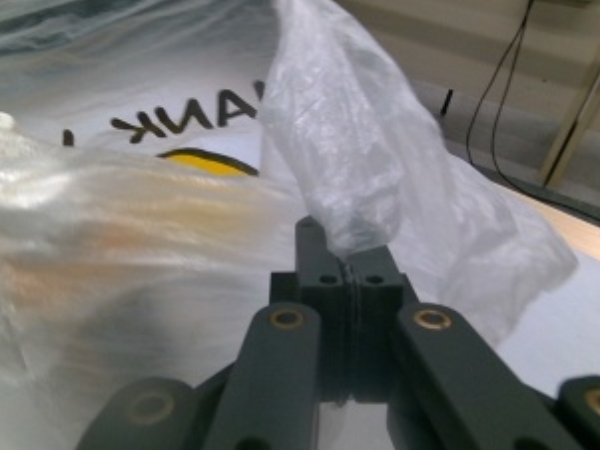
Quick one: depth of the spot at <545, 188>?
1.53 meters.
How far away from the viewer does the spot at <451, 86> sit?
About 1.51 meters.
Can you tell how far the spot at <323, 92> is from the camera?
Estimated at 0.14 meters.
camera to the spot at <411, 76> distance pls
About 1.58 meters from the camera.
Which sits in front relative to the camera, the spot at <515, 94> or the spot at <403, 399>?
Going with the spot at <403, 399>.
How far does the spot at <593, 118> lie from the point of view of this shot?
It's 1.32 meters away.
how far apart the spot at <403, 399> and the spot at <545, 188>
Estimated: 1.70 meters.
